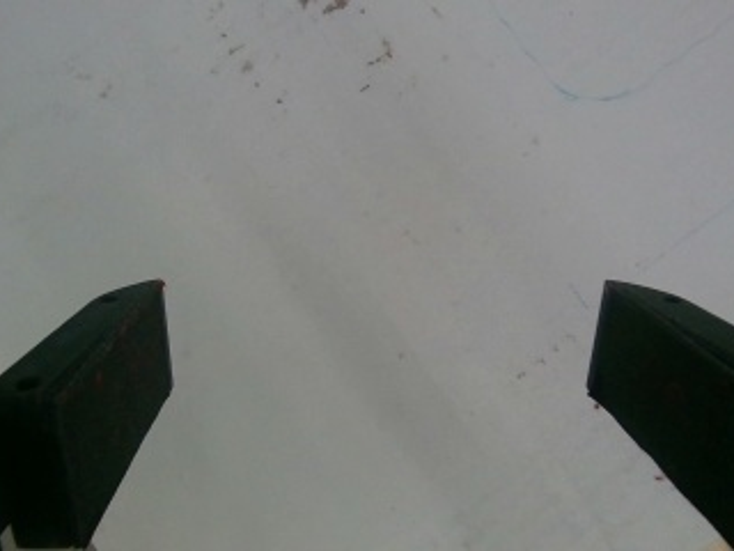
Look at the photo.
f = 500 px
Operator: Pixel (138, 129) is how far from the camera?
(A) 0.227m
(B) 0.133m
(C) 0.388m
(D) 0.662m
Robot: (A)
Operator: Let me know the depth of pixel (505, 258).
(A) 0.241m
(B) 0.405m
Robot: (A)
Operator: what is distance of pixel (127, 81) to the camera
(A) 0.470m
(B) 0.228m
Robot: (B)
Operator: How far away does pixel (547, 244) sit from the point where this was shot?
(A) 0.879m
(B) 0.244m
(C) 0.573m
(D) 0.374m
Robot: (B)
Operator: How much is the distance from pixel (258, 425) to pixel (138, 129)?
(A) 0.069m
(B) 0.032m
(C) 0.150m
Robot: (C)
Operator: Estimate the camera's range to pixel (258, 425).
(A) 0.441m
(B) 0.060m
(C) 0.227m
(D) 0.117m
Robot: (C)
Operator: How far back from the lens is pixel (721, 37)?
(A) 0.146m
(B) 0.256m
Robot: (B)
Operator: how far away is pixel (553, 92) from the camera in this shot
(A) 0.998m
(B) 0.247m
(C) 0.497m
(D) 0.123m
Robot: (B)
